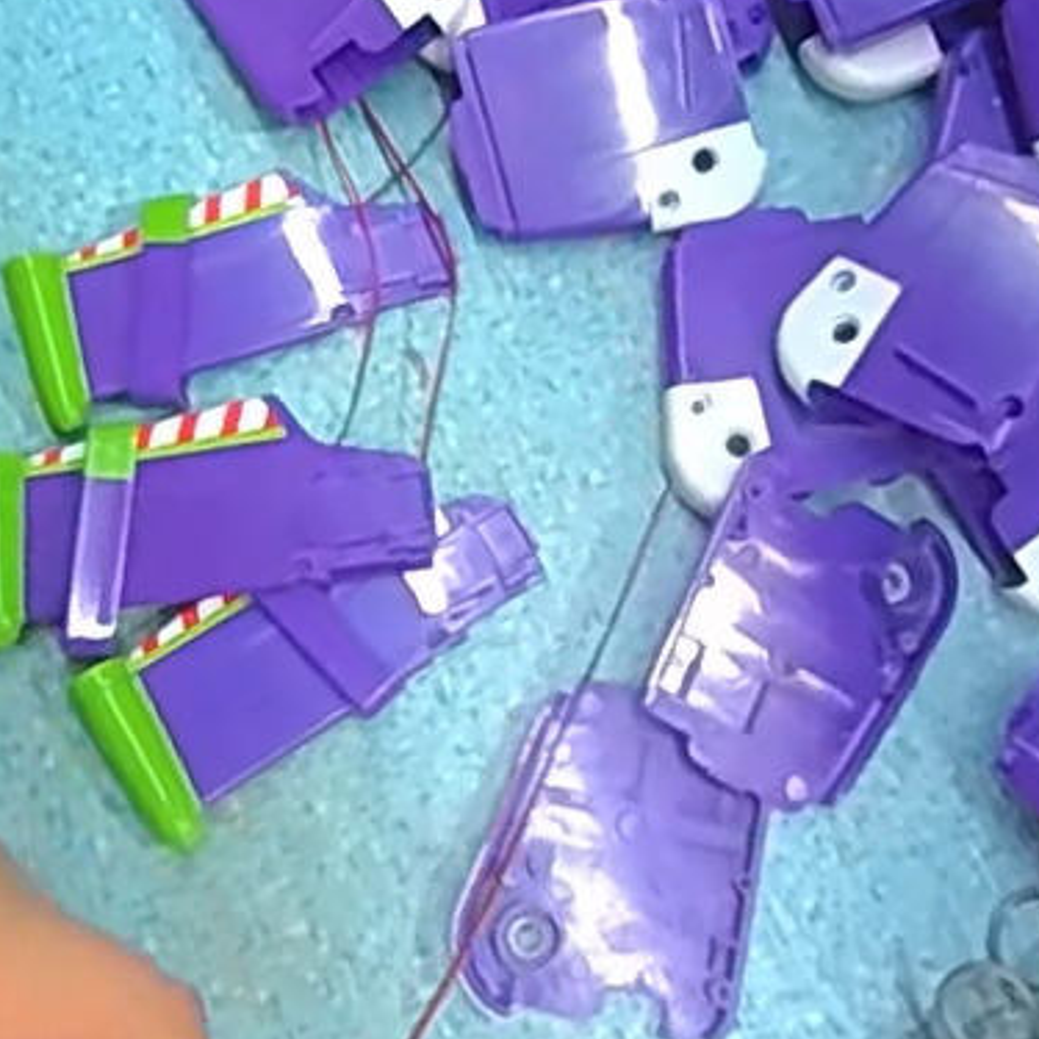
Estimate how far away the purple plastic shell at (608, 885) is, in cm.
29.8
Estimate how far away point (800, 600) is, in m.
0.30
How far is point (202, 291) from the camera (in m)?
0.32
